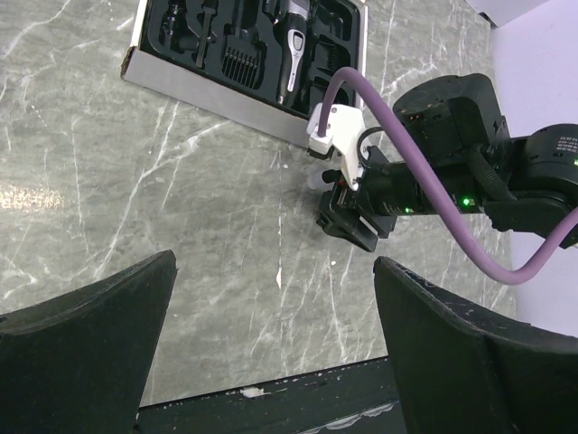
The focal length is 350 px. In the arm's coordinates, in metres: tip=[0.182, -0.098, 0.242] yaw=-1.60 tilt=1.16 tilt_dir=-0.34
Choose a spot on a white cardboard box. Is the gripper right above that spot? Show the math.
White cardboard box: at (145, 70)
Where the gripper would land: (141, 271)
Error right in the image ≈ -0.020 m
Error up in the image ≈ 0.187 m
Image right, in the arm's axes = (cos(yaw), sin(yaw)) = (cos(-1.60), sin(-1.60)) = (-0.029, -1.000)
Image up, in the arm's axes = (-sin(yaw), cos(yaw)) = (1.000, -0.029)
Move = error right × image right + error up × image up = -0.020 × (-0.029, -1.000) + 0.187 × (1.000, -0.029) = (0.188, 0.015) m
New position = tip + move = (0.182, -0.098) + (0.188, 0.015) = (0.370, -0.083) m
Length of the move = √(0.188² + 0.015²) = 0.189 m
Lined up (within 0.02 m)? 0.189 ≥ 0.02, so no
